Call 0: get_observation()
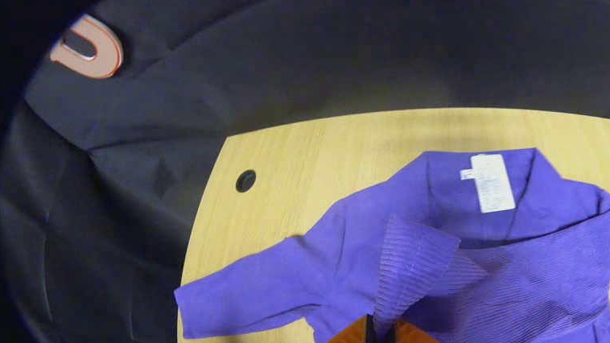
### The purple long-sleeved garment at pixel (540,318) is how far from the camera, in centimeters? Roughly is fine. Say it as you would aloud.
Fourteen centimetres

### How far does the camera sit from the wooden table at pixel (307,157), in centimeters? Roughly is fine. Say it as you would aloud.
Forty-seven centimetres

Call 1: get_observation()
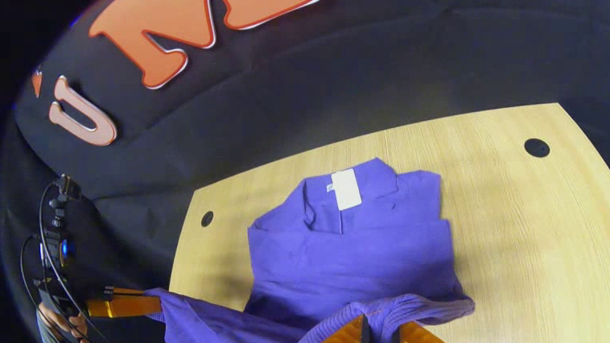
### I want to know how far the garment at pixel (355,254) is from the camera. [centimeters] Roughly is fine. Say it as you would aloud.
Thirty-eight centimetres

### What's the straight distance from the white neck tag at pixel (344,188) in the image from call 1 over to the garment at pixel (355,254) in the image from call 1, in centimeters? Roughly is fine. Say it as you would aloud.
Seventeen centimetres

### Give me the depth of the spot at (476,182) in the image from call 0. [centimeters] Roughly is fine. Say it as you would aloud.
Twenty-nine centimetres

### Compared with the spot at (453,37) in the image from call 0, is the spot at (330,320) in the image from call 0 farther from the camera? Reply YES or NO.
YES

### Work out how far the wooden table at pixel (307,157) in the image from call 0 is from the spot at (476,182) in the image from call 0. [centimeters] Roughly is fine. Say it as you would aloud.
Twenty-nine centimetres

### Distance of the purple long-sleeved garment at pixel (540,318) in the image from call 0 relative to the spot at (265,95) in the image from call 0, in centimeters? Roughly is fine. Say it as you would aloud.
Fifty-two centimetres

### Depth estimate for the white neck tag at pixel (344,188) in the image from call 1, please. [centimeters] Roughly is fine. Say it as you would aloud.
Fifty-one centimetres

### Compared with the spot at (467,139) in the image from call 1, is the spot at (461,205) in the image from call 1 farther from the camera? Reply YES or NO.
NO

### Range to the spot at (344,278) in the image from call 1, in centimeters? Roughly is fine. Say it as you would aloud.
Thirty-six centimetres

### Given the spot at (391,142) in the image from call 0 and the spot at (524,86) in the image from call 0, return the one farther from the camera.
The spot at (391,142) in the image from call 0

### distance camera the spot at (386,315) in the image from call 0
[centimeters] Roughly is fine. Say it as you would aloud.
Eleven centimetres

